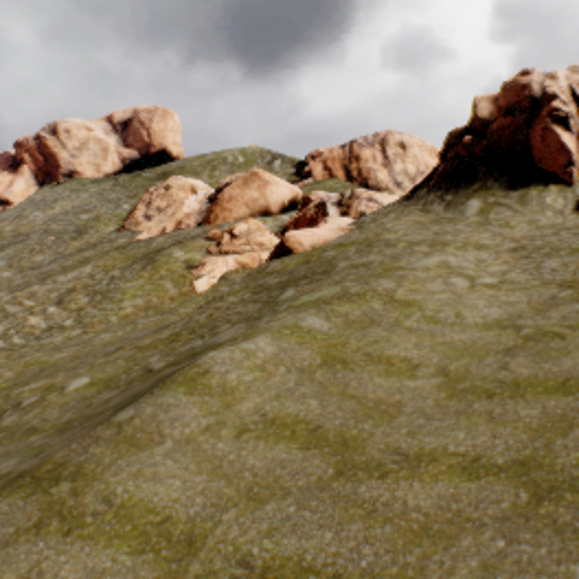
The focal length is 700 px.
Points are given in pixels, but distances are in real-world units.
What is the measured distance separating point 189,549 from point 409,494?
2.82m

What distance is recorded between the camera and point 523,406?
11.5 m

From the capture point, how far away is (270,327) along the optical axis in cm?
1773

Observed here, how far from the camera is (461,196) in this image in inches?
1168

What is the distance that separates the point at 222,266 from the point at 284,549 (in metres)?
42.0

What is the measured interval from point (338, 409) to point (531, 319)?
19.9 ft

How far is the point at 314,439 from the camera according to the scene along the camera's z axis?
11.7 m

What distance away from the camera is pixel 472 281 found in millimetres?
19769

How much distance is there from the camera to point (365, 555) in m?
8.08

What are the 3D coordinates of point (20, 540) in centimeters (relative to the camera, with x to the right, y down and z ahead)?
(-361, 331, 1002)

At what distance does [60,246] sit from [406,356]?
65.5m

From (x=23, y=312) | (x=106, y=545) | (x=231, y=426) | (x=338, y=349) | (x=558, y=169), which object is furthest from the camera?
(x=23, y=312)

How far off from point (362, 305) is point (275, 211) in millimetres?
47683

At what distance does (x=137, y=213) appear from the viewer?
76022 millimetres

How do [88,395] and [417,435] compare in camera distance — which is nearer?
[417,435]

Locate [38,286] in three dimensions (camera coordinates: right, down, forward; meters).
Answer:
(-19.48, -0.52, 55.17)

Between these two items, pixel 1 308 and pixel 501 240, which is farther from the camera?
pixel 1 308

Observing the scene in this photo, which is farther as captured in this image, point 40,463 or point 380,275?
point 380,275

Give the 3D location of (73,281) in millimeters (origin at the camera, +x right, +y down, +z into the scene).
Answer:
(-16379, -837, 53870)

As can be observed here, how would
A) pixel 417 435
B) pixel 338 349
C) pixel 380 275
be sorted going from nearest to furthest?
pixel 417 435 < pixel 338 349 < pixel 380 275

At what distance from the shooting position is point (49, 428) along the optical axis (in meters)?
18.2

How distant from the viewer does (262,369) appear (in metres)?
14.6

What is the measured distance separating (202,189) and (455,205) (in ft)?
165
